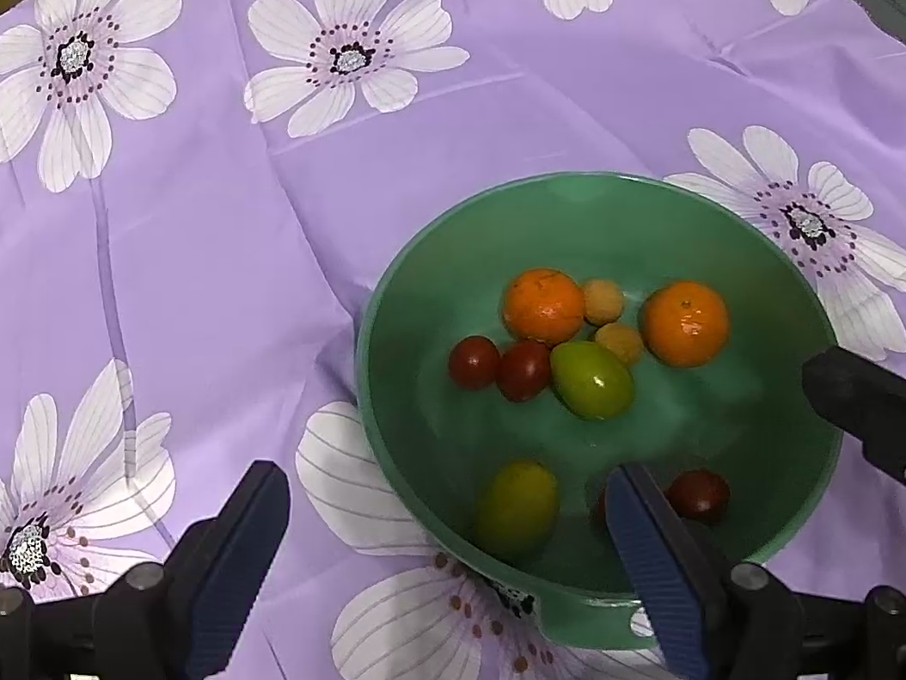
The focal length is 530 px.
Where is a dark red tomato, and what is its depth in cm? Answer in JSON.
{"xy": [474, 363], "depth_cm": 26.0}
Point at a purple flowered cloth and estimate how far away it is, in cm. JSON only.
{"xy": [101, 258], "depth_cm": 36.4}
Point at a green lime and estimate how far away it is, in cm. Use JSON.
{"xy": [517, 514], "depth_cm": 20.8}
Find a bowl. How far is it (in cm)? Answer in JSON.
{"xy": [736, 417], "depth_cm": 24.3}
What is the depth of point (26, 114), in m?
0.36
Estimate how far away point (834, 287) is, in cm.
29.8
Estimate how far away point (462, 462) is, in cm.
24.7
